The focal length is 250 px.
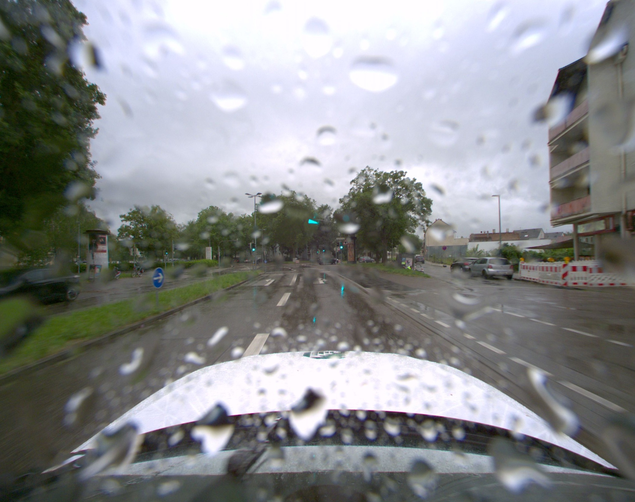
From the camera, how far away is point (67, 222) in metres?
36.9

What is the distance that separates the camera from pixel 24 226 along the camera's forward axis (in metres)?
13.3

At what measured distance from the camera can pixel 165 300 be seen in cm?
825

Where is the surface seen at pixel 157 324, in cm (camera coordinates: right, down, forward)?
(-443, 200, 710)

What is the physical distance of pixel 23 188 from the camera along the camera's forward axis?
1378cm

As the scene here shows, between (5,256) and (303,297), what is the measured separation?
24631 mm

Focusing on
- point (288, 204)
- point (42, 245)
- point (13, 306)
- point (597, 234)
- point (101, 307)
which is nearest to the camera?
point (101, 307)

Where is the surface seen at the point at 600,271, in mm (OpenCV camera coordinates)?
(12754, 910, 11320)

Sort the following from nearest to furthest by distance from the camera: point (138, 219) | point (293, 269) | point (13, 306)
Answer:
point (13, 306)
point (293, 269)
point (138, 219)

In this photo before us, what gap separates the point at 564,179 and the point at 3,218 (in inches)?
1316

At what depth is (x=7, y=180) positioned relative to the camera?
1335cm

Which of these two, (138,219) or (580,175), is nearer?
(580,175)

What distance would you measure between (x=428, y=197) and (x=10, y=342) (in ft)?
92.6

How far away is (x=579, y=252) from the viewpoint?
61.3ft

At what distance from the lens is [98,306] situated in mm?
7474

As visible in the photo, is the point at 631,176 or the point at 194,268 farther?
the point at 631,176

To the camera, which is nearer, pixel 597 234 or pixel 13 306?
pixel 13 306

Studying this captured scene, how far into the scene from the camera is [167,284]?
299 inches

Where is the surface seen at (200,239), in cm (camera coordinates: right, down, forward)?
(-2927, -273, 6405)

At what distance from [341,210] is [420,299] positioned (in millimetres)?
20540

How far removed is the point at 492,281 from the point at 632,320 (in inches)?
395

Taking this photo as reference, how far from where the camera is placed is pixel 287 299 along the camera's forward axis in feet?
30.4

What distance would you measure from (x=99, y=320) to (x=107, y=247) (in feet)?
66.4
